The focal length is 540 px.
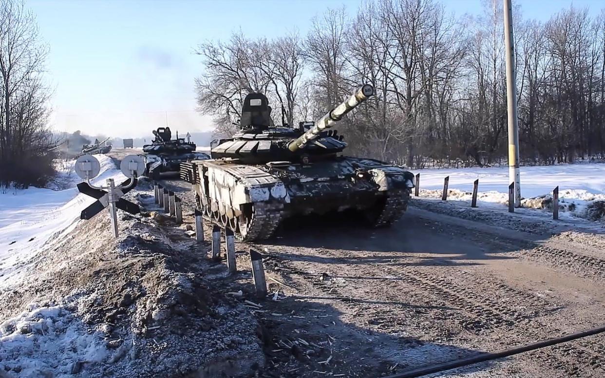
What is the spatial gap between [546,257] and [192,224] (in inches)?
295

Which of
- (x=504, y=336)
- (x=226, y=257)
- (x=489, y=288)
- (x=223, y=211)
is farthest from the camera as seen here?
(x=223, y=211)

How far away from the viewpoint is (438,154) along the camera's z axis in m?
32.8

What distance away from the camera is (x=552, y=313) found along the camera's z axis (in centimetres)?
533

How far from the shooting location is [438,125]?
109 feet

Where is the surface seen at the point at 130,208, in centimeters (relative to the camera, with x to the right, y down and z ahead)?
(-294, 33, 930)

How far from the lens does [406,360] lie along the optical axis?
4426 millimetres

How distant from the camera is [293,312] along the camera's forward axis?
571cm

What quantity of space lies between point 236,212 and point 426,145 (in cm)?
2414

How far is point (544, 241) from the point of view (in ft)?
28.2

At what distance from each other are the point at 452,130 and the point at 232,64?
15.9 meters

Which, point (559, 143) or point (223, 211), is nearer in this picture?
point (223, 211)

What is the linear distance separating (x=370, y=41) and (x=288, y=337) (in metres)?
27.9

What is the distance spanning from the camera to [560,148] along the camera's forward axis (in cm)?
3338

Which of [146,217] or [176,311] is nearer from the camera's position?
[176,311]

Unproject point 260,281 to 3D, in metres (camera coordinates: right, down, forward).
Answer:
(-0.49, 1.07, 6.33)

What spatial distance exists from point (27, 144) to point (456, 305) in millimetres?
28677

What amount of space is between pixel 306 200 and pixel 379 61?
23386 mm

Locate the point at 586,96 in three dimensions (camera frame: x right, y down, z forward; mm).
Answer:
(18265, -5963, 34938)

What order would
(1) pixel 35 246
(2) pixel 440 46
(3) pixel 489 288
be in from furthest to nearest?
1. (2) pixel 440 46
2. (1) pixel 35 246
3. (3) pixel 489 288

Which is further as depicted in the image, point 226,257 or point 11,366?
point 226,257

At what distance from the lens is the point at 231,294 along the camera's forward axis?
6.30 metres

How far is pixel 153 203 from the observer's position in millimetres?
16781
